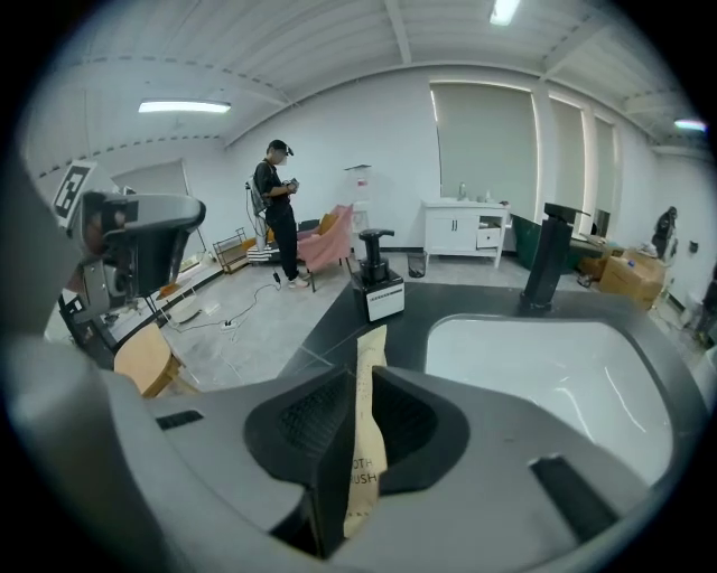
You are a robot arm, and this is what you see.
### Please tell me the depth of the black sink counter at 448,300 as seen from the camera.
29.6cm

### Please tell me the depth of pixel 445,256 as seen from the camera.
231.9cm

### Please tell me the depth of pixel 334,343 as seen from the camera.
24.8cm

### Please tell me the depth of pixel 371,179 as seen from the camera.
231.3cm

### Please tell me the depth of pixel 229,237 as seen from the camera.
323.6cm

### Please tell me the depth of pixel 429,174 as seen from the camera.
202.5cm

